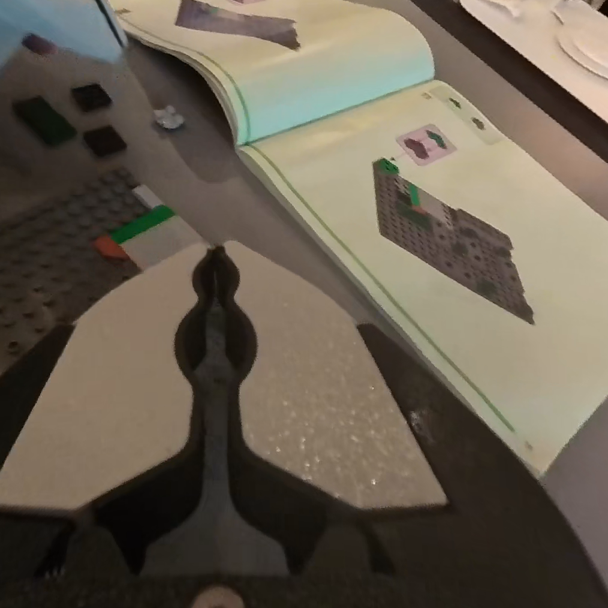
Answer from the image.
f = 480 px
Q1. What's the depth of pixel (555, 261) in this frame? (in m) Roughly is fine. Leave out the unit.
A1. 0.29

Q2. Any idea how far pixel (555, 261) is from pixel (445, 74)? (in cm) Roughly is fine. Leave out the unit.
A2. 17

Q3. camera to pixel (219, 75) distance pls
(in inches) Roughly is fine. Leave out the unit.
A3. 9

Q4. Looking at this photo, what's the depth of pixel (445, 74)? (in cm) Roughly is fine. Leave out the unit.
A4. 37

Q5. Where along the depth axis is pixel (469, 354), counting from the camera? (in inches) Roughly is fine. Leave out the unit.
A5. 9

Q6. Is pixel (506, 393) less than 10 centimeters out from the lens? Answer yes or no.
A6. No.

